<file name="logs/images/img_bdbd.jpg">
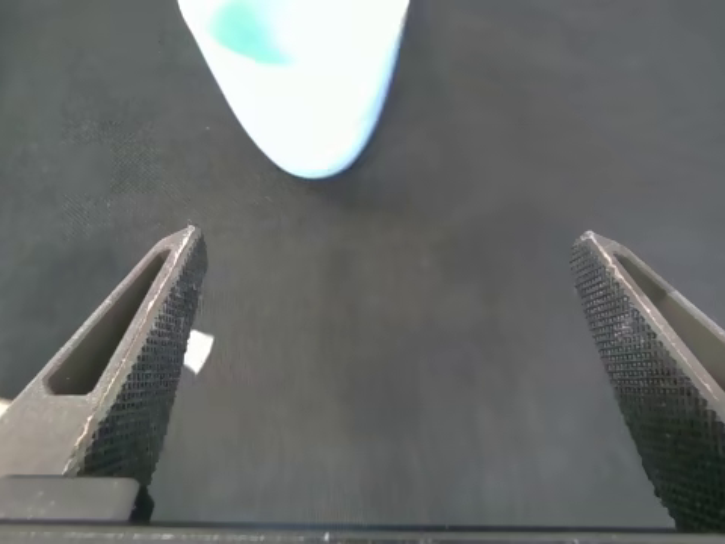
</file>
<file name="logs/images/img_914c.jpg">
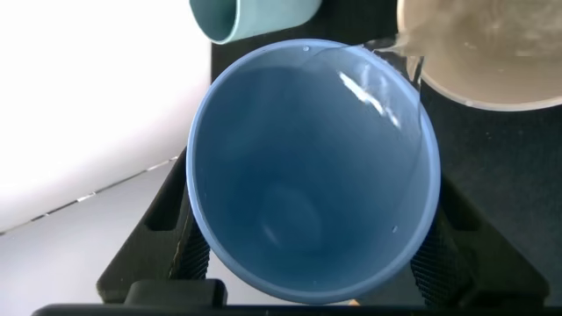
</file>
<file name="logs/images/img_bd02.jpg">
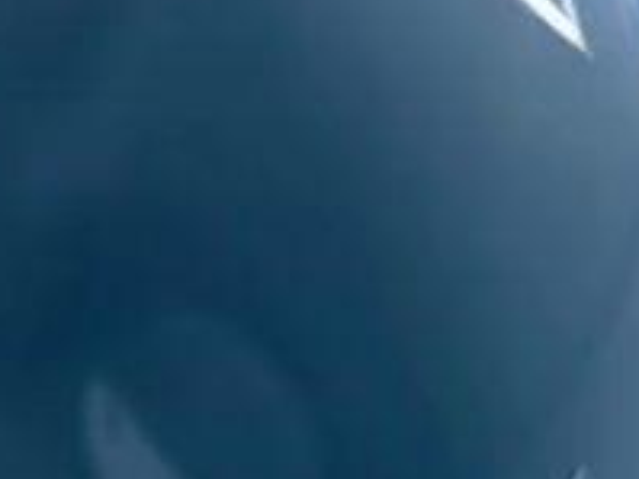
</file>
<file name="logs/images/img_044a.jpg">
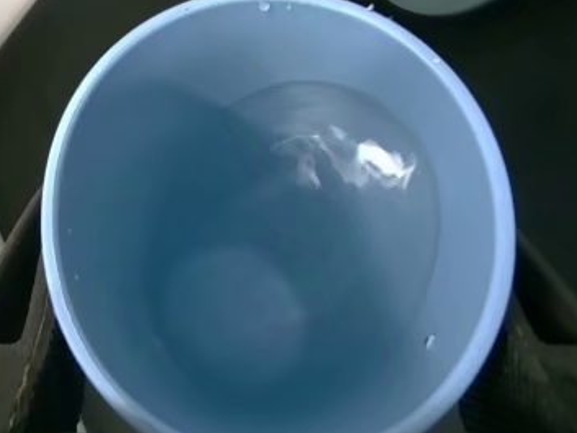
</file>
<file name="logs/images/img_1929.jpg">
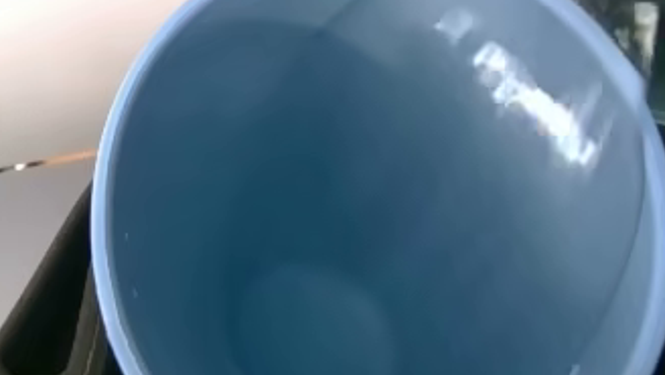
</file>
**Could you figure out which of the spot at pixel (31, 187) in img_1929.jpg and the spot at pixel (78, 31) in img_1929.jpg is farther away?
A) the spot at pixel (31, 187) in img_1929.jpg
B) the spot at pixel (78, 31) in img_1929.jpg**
A) the spot at pixel (31, 187) in img_1929.jpg

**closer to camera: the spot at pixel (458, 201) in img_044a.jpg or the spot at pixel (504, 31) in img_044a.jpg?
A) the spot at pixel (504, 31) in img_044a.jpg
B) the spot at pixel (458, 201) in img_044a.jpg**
B) the spot at pixel (458, 201) in img_044a.jpg

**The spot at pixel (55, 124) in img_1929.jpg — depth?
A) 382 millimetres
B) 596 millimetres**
A) 382 millimetres

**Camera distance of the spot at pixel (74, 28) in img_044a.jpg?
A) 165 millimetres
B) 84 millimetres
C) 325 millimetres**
C) 325 millimetres

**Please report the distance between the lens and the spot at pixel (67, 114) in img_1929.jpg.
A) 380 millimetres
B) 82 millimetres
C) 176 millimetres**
A) 380 millimetres

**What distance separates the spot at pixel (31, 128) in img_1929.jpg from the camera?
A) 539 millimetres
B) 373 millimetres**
B) 373 millimetres

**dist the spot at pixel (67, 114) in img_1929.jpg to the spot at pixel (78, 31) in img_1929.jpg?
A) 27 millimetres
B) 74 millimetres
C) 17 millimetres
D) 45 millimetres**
B) 74 millimetres

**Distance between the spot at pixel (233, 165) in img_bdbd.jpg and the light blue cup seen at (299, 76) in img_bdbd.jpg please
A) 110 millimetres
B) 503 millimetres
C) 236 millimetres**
A) 110 millimetres

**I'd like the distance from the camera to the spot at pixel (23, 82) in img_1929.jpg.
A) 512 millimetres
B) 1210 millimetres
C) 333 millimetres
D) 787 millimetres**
C) 333 millimetres

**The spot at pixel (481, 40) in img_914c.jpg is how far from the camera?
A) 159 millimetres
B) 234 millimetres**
A) 159 millimetres

